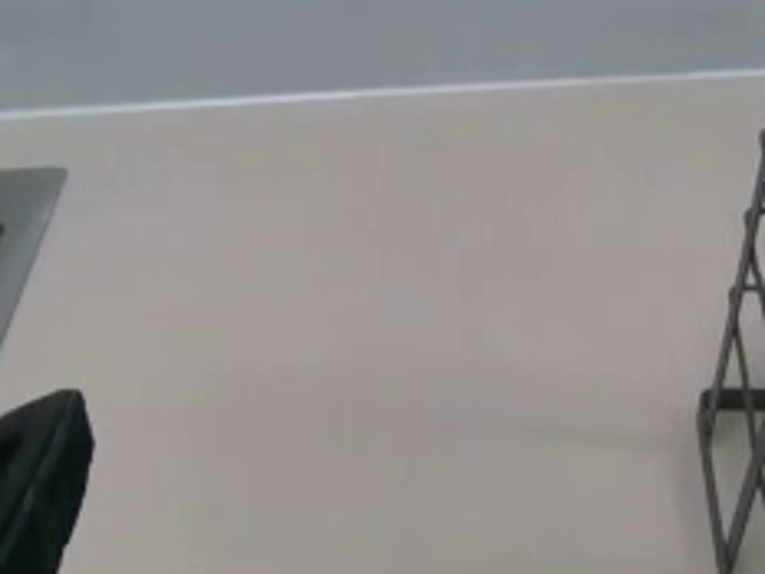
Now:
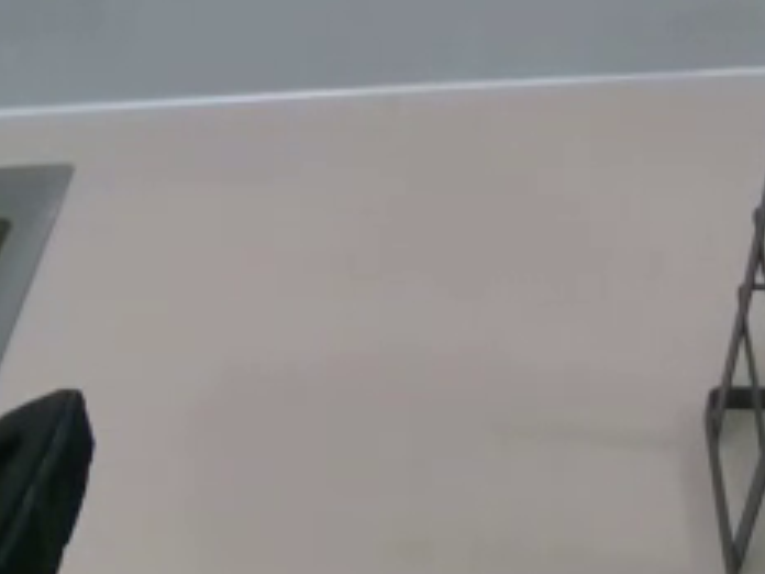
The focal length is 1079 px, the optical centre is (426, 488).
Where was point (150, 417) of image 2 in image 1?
[144, 419]
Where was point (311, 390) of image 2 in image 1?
[305, 393]
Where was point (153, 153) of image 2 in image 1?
[146, 156]
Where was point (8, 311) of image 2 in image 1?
[1, 314]
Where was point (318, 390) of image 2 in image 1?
[311, 393]
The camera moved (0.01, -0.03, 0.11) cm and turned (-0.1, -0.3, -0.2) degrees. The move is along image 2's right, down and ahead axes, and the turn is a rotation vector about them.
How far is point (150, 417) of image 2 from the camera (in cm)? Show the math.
In image 1: (144, 419)
Lens distortion: small
Corrected for the turn = (144, 419) rotated by (0.1, 0.3, 0.2) degrees = (150, 416)
Shift in y = 416 − 417 = -1 px, too small to triangulate
Estimated depth ≈ 45.5 cm
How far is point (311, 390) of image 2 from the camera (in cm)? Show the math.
In image 1: (305, 393)
Lens distortion: small
Corrected for the turn = (305, 393) rotated by (0.1, 0.3, 0.2) degrees = (311, 391)
Shift in y = 391 − 390 = 1 px, too small to triangulate
Estimated depth ≈ 46.5 cm
